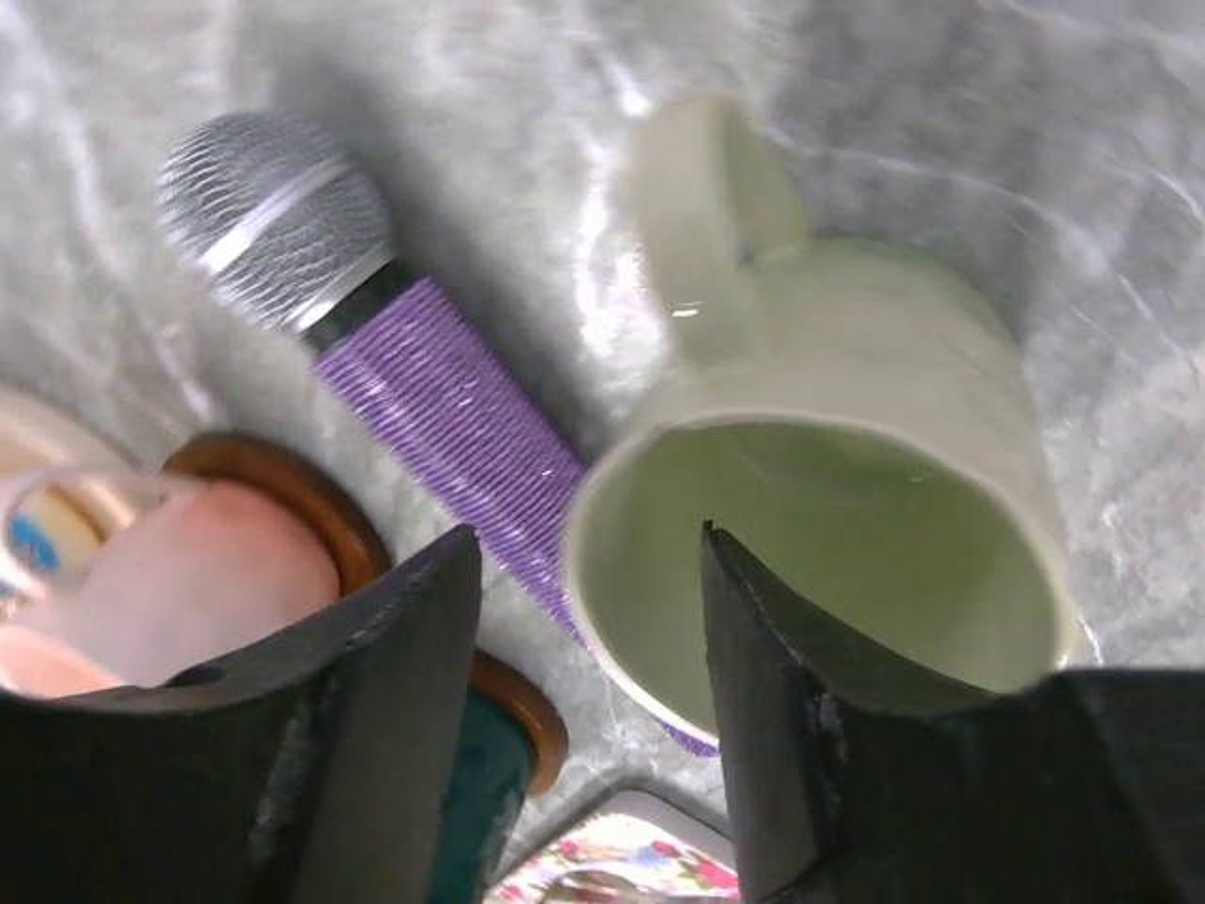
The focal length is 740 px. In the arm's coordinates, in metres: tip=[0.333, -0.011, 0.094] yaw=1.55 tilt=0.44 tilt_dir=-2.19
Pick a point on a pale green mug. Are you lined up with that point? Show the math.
Pale green mug: pixel (842, 419)
Where the gripper would land: (590, 540)
Offset right in the picture ≈ 0.043 m
Offset up in the picture ≈ 0.044 m
Picture right, in the arm's axes = (cos(yaw), sin(yaw)) = (cos(1.55), sin(1.55)) = (0.021, 1.000)
Picture up, in the arm's axes = (-sin(yaw), cos(yaw)) = (-1.000, 0.021)
Move = offset right × picture right + offset up × picture up = 0.043 × (0.021, 1.000) + 0.044 × (-1.000, 0.021) = (-0.043, 0.044) m
Goal = tip + move = (0.333, -0.011) + (-0.043, 0.044) = (0.290, 0.033) m
Distance to move = √((-0.043)² + 0.044²) = 0.062 m
Lined up (within 0.02 m)? 0.062 ≥ 0.02, so no
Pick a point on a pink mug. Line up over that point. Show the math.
Pink mug: pixel (215, 569)
Where the gripper would land: (590, 540)
Offset right in the picture ≈ -0.157 m
Offset up in the picture ≈ -0.087 m
Picture right, in the arm's axes = (cos(yaw), sin(yaw)) = (cos(1.55), sin(1.55)) = (0.021, 1.000)
Picture up, in the arm's axes = (-sin(yaw), cos(yaw)) = (-1.000, 0.021)
Move = offset right × picture right + offset up × picture up = -0.157 × (0.021, 1.000) + (-0.087) × (-1.000, 0.021) = (0.084, -0.159) m
Goal = tip + move = (0.333, -0.011) + (0.084, -0.159) = (0.417, -0.170) m
Distance to move = √(0.084² + (-0.159)²) = 0.180 m
Lined up already (within 0.02 m)? 0.180 ≥ 0.02, so no
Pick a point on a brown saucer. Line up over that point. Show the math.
Brown saucer: pixel (245, 460)
Where the gripper would land: (590, 540)
Offset right in the picture ≈ -0.175 m
Offset up in the picture ≈ -0.071 m, after correcting for the viewing angle (in raw pixels, the point is above the landing spot)
Picture right, in the arm's axes = (cos(yaw), sin(yaw)) = (cos(1.55), sin(1.55)) = (0.021, 1.000)
Picture up, in the arm's axes = (-sin(yaw), cos(yaw)) = (-1.000, 0.021)
Move = offset right × picture right + offset up × picture up = -0.175 × (0.021, 1.000) + (-0.071) × (-1.000, 0.021) = (0.067, -0.176) m
Goal = tip + move = (0.333, -0.011) + (0.067, -0.176) = (0.400, -0.187) m
Distance to move = √(0.067² + (-0.176)²) = 0.188 m
Lined up already (within 0.02 m)? 0.188 ≥ 0.02, so no
